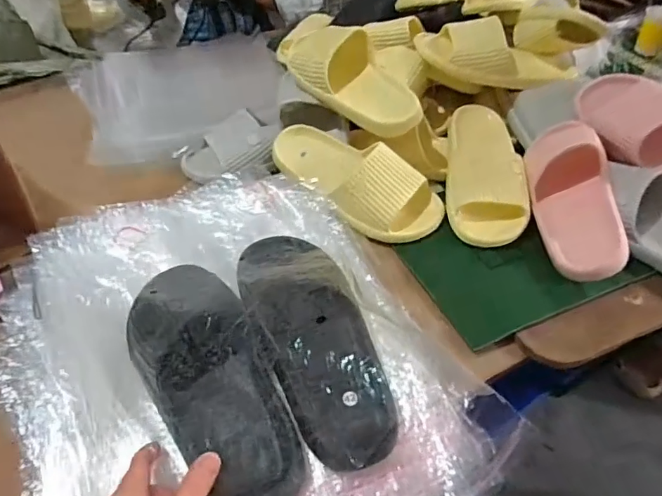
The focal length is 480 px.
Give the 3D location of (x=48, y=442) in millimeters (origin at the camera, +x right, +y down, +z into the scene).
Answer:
(-250, 172, 427)

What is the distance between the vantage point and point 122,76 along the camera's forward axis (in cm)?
96.1

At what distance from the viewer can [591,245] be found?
57.6cm

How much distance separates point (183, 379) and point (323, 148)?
38.6cm

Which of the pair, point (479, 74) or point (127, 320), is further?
point (479, 74)

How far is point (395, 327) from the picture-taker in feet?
1.666

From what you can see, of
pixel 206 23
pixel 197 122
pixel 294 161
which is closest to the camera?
pixel 294 161

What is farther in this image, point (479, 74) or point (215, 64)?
point (215, 64)

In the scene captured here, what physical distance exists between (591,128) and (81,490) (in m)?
0.731

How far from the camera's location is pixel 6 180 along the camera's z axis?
593mm

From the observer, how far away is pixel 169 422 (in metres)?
0.421

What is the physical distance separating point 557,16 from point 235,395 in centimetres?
70.2

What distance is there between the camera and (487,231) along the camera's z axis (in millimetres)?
608

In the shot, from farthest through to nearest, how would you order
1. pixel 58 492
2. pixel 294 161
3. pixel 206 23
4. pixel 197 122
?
pixel 197 122, pixel 206 23, pixel 294 161, pixel 58 492

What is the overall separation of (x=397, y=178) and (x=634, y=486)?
131.0cm

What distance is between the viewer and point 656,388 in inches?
50.88

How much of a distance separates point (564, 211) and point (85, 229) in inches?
23.41

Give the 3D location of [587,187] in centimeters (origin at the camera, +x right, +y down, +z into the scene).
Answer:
(32.2, -7.6, 60.9)

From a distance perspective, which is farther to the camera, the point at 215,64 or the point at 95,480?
the point at 215,64

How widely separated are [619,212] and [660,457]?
111.1 centimetres

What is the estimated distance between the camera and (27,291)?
1.716 feet

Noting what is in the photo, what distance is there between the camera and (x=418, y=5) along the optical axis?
88.6cm

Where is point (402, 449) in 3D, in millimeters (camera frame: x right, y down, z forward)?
(61, 174, 417)
